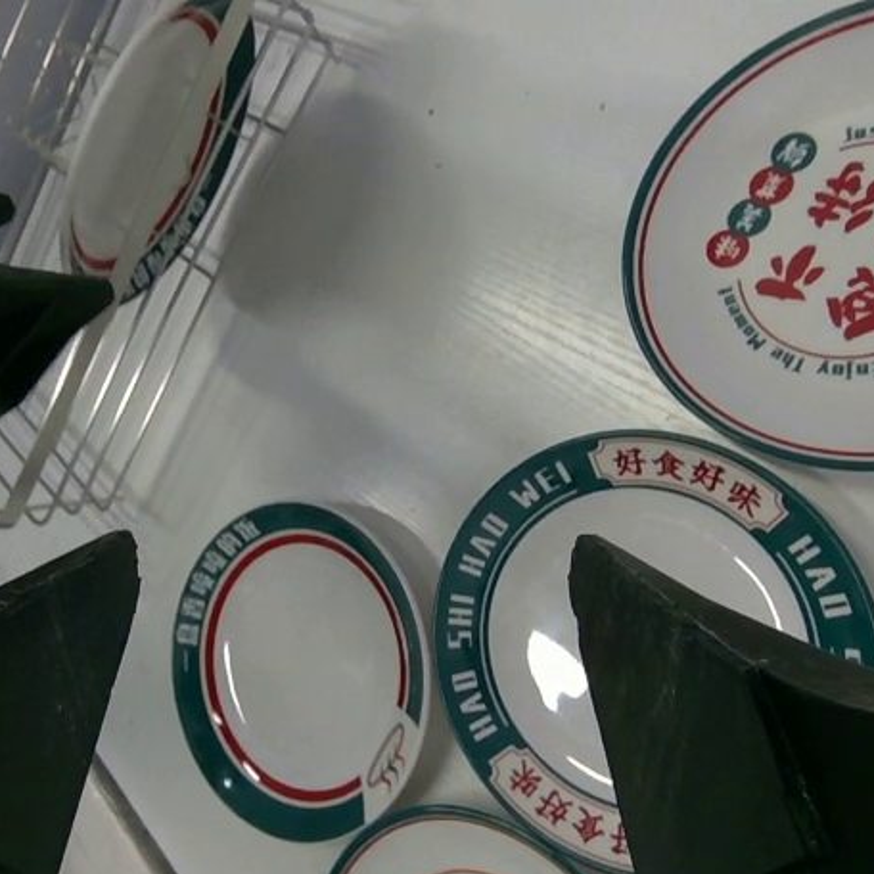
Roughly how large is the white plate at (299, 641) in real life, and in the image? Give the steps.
Actual size ≈ 19.9 cm
Edges: (300, 505), (300, 840)
Size in pixels = 840 − 505 = 335 px
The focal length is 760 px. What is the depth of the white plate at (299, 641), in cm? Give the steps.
Distance = focal length × actual size ÷ size in pixels = 760 × 19.9 ÷ 335 = 45.1 cm
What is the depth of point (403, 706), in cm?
42.3
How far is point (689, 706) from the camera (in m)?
0.092
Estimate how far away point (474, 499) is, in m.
0.415
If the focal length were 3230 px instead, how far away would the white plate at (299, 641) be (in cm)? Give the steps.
Distance = focal length × actual size ÷ size in pixels = 3230 × 19.9 ÷ 335 = 191.9 cm
